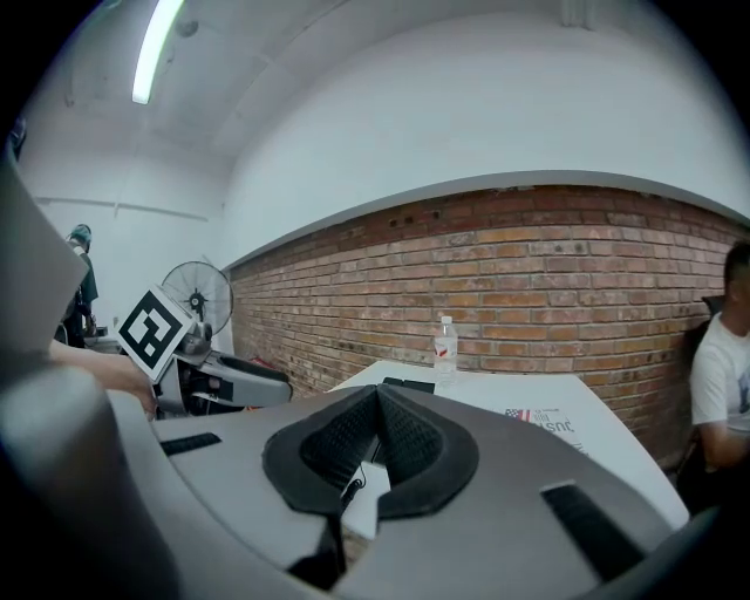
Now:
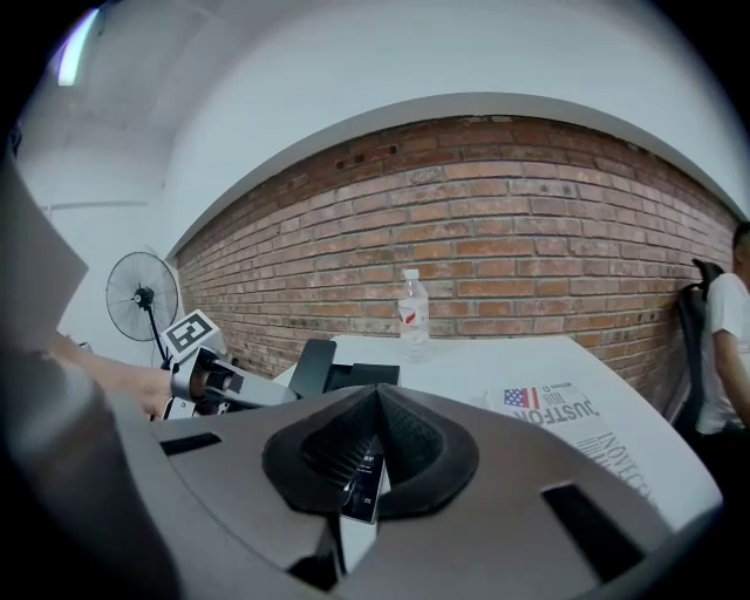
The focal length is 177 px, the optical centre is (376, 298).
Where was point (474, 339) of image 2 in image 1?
[493, 373]
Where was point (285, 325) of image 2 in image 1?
[333, 346]
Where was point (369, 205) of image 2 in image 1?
[415, 259]
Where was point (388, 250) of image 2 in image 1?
[428, 296]
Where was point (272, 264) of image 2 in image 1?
[329, 295]
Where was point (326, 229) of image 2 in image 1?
[379, 274]
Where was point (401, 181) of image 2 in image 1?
[441, 242]
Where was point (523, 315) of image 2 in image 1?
[536, 356]
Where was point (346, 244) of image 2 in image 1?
[394, 288]
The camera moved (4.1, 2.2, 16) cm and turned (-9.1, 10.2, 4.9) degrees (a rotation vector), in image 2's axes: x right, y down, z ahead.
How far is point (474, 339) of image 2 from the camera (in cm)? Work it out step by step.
Same point in image 1: (493, 373)
Lens distortion: too large to triangulate
Depth by eye ≈ 50.6 cm
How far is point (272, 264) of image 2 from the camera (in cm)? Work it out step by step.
Same point in image 1: (329, 295)
Lens distortion: too large to triangulate
Depth by eye ≈ 74.4 cm
